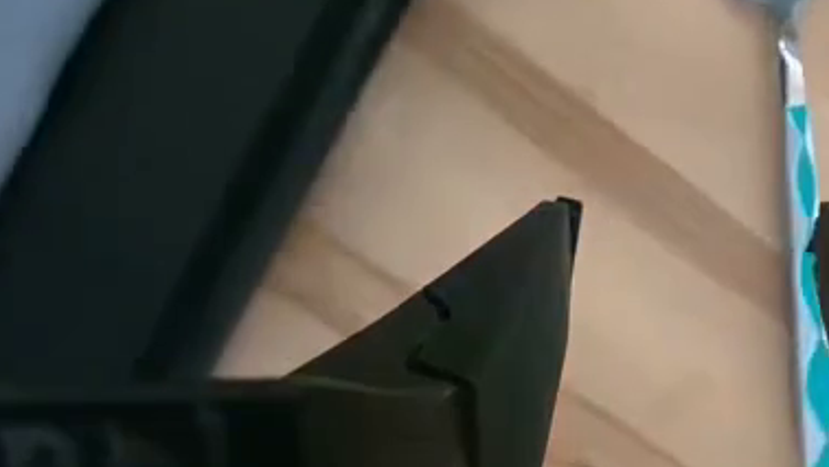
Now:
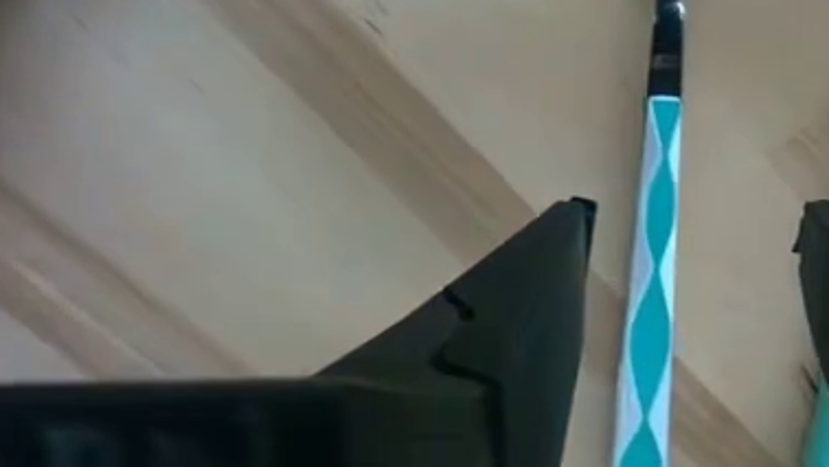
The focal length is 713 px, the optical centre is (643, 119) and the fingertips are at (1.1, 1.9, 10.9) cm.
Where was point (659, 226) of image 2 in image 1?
[806, 192]
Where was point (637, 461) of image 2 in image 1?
[819, 370]
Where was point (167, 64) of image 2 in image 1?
[459, 149]
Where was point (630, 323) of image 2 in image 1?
[798, 268]
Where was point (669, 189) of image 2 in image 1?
[809, 164]
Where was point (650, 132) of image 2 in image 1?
[790, 128]
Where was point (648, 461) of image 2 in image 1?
[827, 370]
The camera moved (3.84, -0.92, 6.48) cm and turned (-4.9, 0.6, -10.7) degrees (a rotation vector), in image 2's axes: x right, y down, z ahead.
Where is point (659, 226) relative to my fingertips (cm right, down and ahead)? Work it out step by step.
Match in image 1: (806, 192)
Lens distortion: small
With the camera's turn undone = (806, 192) rotated by (4.9, -0.6, 10.7) degrees = (787, 159)
Parallax in x = 787 - 659 = 128 px
Pixels from centre = 787 - 643 = 144 px
Depth = (focal length * move right - pixels from centre * move ahead) / parallax = (713 * 3.84 - 144 * 6.48) / 128 = (2737.92 - 933.12) / 128 = 1804.8 / 128 = 14.1 cm
Right of the camera = (x - centre x) * depth / focal length = (659 - 643) * 14.1 / 713 = 0.3 cm
Down from the camera = (y - centre y) * depth / focal length = (226 - 119) * 14.1 / 713 = 2.1 cm
From the fingertips = (right, down, depth) - fingertips = (0.3, 2.1, 14.1) - (1.1, 1.9, 10.9) = (-0.8, 0.2, 3.2) cm
If I closed now, would that point be between the fingertips? no
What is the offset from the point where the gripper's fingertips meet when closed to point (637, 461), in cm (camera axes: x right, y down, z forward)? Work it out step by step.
Match in image 1: (819, 370)
Lens distortion: small
With the camera's turn undone = (819, 370) rotated by (4.9, -0.6, 10.7) degrees = (764, 330)
Parallax in y = 330 - 461 = -131 px
Pixels from centre = 330 - 119 = 211 px
Depth = (focal length * move down - pixels from centre * move ahead) / parallax = (713 * (-0.92) - 211 * 6.48) / (-131) = (-655.96 - 1367.28) / (-131) = -2023.24 / (-131) = 15.4 cm
Right of the camera = (x - centre x) * depth / focal length = (637 - 643) * 15.4 / 713 = -0.1 cm
Down from the camera = (y - centre y) * depth / focal length = (461 - 119) * 15.4 / 713 = 7.4 cm
From the fingertips = (right, down, depth) - fingertips = (-0.1, 7.4, 15.4) - (1.1, 1.9, 10.9) = (-1.2, 5.5, 4.5) cm
If I closed now, would that point be between the fingertips? no
